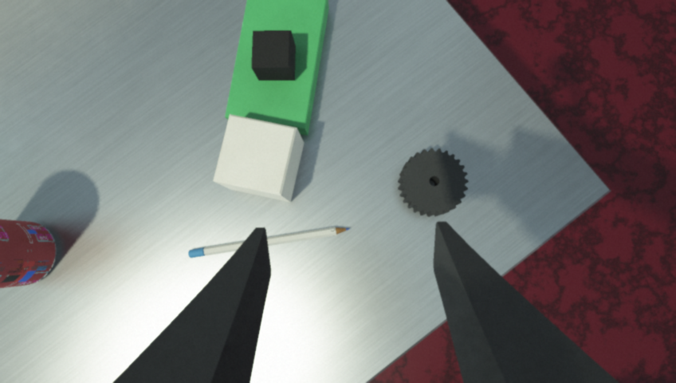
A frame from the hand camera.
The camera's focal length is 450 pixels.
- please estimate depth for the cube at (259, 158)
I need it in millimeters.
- Close to 335 mm.
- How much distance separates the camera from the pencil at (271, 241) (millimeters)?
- 372 mm or so.
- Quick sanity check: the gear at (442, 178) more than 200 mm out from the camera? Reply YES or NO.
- YES
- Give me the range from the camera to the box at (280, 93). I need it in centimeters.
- I'd estimate 36.9 cm.
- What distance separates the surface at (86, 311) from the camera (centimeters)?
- The depth is 37.7 cm.
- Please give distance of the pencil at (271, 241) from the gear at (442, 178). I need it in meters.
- Somewhere around 0.146 m.
